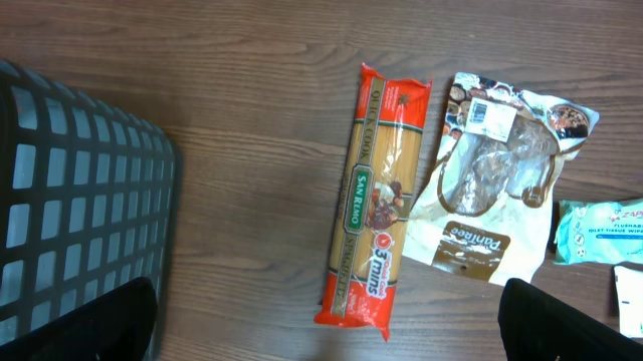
Horizontal alignment with the red-and-orange spaghetti pack requires moving which way, left or right?
Hmm, right.

distance gripper fingertips→the small teal packet?
Distance is 400 mm.

How far ahead along the tool axis is the red-and-orange spaghetti pack from the TCP?
Something like 252 mm.

